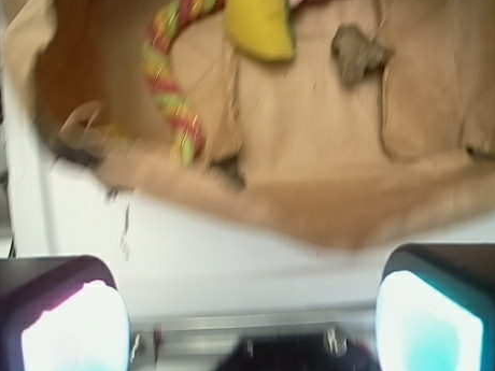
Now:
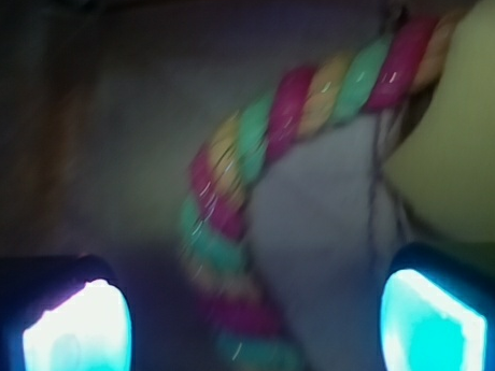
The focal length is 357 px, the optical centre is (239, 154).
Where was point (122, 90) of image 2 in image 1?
[116, 2]
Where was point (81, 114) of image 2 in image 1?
[98, 10]
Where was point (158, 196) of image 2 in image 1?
[133, 47]
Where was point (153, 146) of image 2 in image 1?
[130, 26]
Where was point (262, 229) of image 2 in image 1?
[179, 60]
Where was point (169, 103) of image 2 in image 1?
[138, 7]
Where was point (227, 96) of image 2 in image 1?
[164, 4]
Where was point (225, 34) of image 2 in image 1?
out of view
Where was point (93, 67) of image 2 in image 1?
out of view
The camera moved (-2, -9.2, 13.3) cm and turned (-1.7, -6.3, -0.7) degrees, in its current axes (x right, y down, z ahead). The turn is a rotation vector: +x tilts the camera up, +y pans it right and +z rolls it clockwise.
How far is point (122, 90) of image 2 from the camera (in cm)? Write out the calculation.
Match in image 1: (116, 2)
Lens distortion: small
Corrected for the turn = (116, 2) rotated by (1.7, 6.3, 0.7) degrees = (159, -7)
Shift in y = -7 - 90 = -97 px
Pixels from centre = -7 - 154 = -161 px
Depth = (focal length * move down - pixels from centre * move ahead) / shift = (357 * (-9.2) - (-161) * 13.3) / (-97) = (-3284.4 - (-2141.3)) / (-97) = -1143.1 / (-97) = 11.8 cm
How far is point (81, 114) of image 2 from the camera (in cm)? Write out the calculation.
Match in image 1: (98, 10)
Lens distortion: small
Corrected for the turn = (98, 10) rotated by (1.7, 6.3, 0.7) degrees = (142, 2)
Shift in y = 2 - 114 = -112 px
Pixels from centre = 2 - 154 = -152 px
Depth = (focal length * move down - pixels from centre * move ahead) / shift = (357 * (-9.2) - (-152) * 13.3) / (-112) = (-3284.4 - (-2021.6)) / (-112) = -1262.8 / (-112) = 11.3 cm
